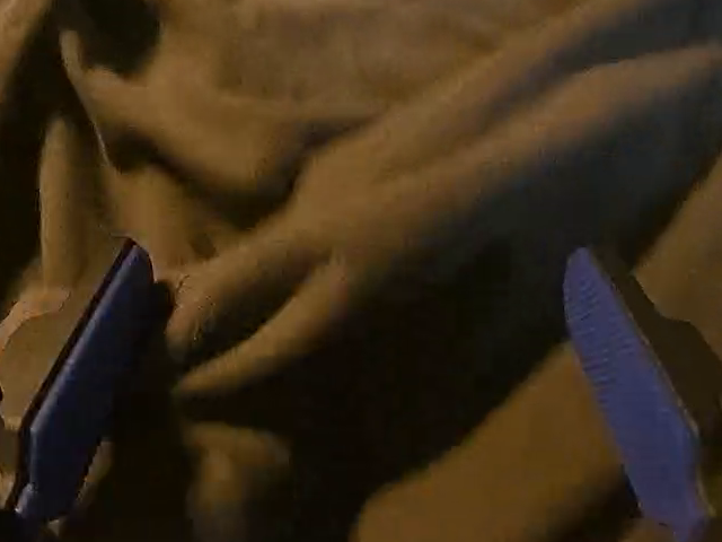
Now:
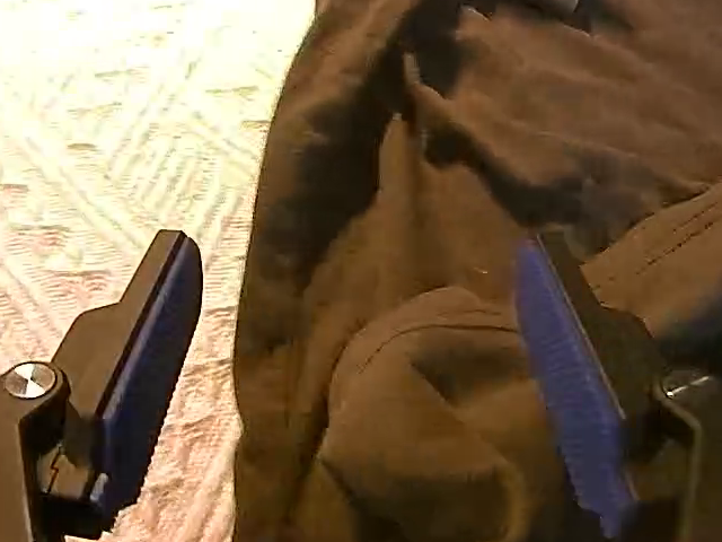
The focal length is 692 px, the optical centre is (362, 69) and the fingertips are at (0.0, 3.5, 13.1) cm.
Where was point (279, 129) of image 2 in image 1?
out of view
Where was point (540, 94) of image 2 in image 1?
[267, 41]
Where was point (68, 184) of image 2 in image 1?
out of view
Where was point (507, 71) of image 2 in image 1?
[214, 21]
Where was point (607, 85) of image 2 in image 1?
[367, 7]
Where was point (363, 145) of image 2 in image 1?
[15, 176]
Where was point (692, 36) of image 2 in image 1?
out of view
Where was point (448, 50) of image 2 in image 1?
[138, 7]
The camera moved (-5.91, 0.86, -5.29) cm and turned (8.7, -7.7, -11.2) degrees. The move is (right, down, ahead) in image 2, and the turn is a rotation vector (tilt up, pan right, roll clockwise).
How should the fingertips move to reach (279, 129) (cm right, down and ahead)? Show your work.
Same point in image 1: out of view, so can't triangulate
Depth: about 18.1 cm
Right of the camera = (x - centre x) * depth / focal length = (279 - 362) * 18.1 / 692 = -2.2 cm
Down from the camera = (y - centre y) * depth / focal length = (129 - 69) * 18.1 / 692 = 1.6 cm
Offset = (right, down, depth) - fingertips = (-2.2, 1.6, 18.1) - (0.0, 3.5, 13.1) = (-2.2, -1.9, 5.0) cm
Between the fingers? no
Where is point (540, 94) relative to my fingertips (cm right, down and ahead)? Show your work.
Same point in image 1: (267, 41)
Lens distortion: small
Corrected for the turn = (267, 41) rotated by (-8.7, 7.7, 11.2) degrees = (357, 137)
Shift in x = 357 - 540 = -183 px
Pixels from centre = 357 - 362 = -5 px
Depth = (focal length * move right - pixels from centre * move ahead) / shift = (692 * (-5.91) - (-5) * (-5.29)) / (-183) = (-4089.72 - 26.45) / (-183) = -4116.17 / (-183) = 22.5 cm
Right of the camera = (x - centre x) * depth / focal length = (540 - 362) * 22.5 / 692 = 5.8 cm
Down from the camera = (y - centre y) * depth / focal length = (94 - 69) * 22.5 / 692 = 0.8 cm
Offset = (right, down, depth) - fingertips = (5.8, 0.8, 22.5) - (0.0, 3.5, 13.1) = (5.8, -2.7, 9.4) cm
Between the fingers? no
